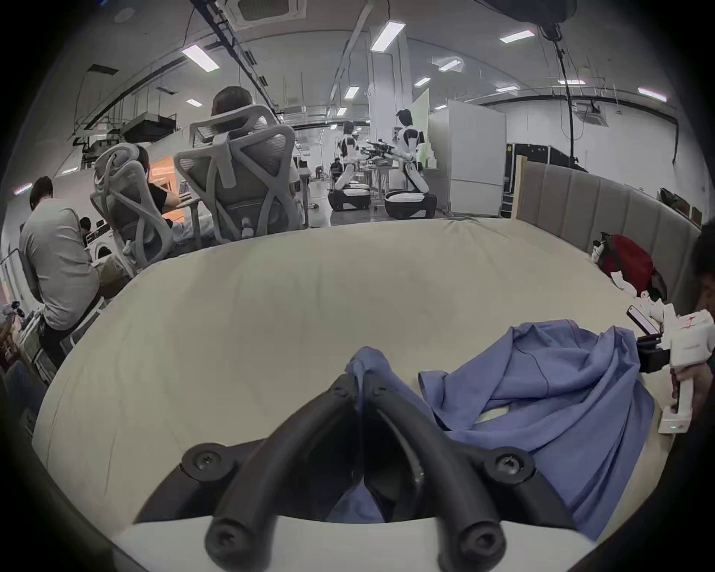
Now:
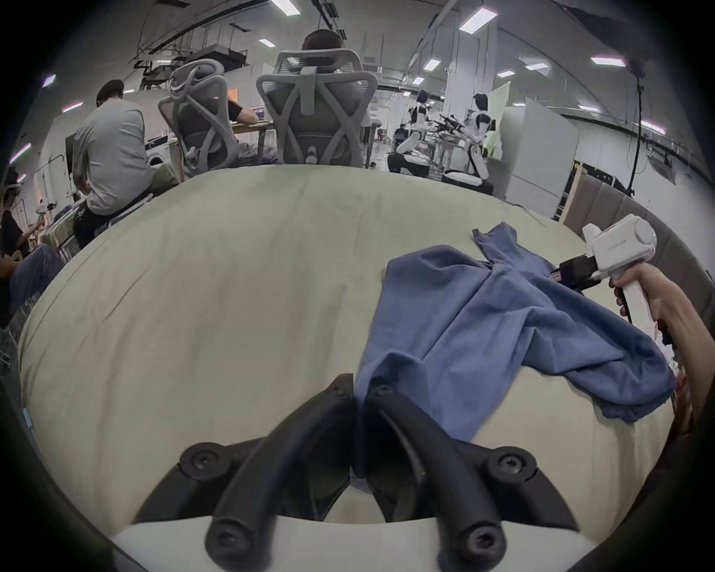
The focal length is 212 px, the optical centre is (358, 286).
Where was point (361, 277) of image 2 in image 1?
hidden
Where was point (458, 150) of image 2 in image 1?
[393, 171]
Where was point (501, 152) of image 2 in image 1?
[434, 161]
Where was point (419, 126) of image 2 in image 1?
[350, 158]
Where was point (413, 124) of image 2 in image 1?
[344, 158]
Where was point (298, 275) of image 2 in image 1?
[250, 434]
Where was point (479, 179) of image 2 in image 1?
[421, 194]
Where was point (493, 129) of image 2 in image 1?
[422, 141]
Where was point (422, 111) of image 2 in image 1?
[351, 142]
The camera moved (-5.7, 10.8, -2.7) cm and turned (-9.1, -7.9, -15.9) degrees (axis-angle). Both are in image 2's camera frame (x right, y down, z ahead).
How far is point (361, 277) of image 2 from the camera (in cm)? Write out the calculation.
Same point in image 1: hidden, so can't triangulate
Depth ~ 24.6 cm
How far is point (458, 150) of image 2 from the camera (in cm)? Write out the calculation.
Same point in image 1: (393, 171)
Lens distortion: too large to triangulate
Depth ~ 275.3 cm
